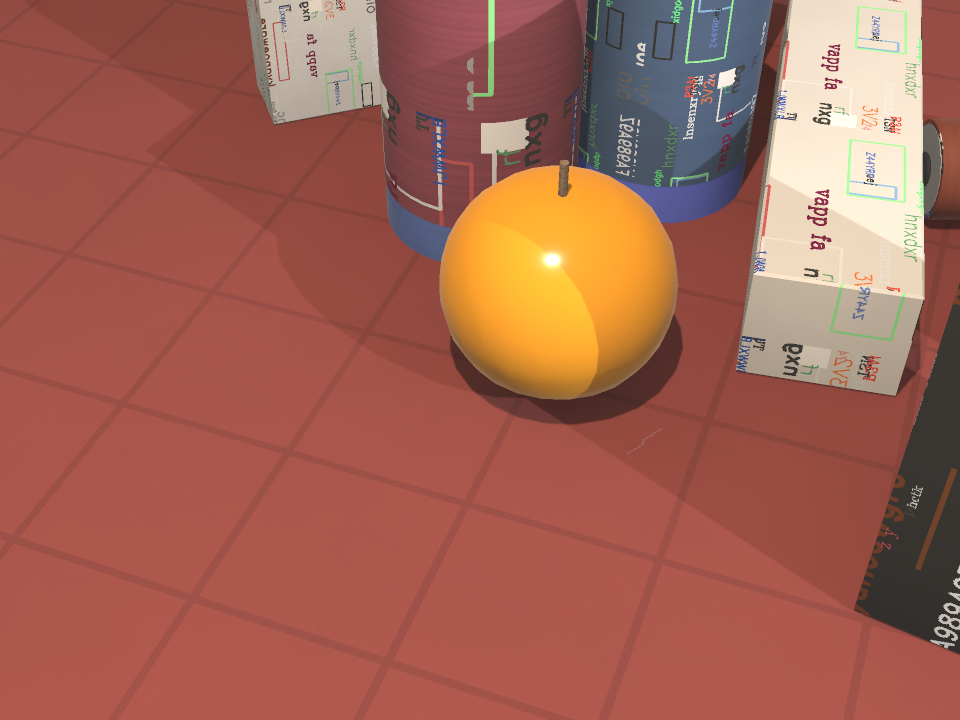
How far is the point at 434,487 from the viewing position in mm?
361

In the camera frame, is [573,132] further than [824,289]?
Yes

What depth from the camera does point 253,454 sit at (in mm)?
369

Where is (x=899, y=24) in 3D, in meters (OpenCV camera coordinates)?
(0.147, -0.117, 0.466)

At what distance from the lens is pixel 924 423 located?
0.930 ft

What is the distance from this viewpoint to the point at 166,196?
456 mm

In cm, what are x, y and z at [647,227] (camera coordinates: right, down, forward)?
(4.5, -3.5, 35.6)

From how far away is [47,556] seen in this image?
1.126 ft

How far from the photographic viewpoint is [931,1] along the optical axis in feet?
1.825

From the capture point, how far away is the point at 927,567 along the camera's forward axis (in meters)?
0.309

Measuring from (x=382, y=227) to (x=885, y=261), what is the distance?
0.164m

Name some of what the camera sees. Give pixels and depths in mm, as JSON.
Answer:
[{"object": "box", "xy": [840, 200], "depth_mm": 391}]

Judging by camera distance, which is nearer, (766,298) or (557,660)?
(557,660)

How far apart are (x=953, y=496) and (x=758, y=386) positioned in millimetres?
102

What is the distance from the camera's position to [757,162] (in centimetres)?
47.1

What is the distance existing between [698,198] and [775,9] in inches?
5.95

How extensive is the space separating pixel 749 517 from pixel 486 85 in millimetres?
142

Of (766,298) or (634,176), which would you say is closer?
(766,298)
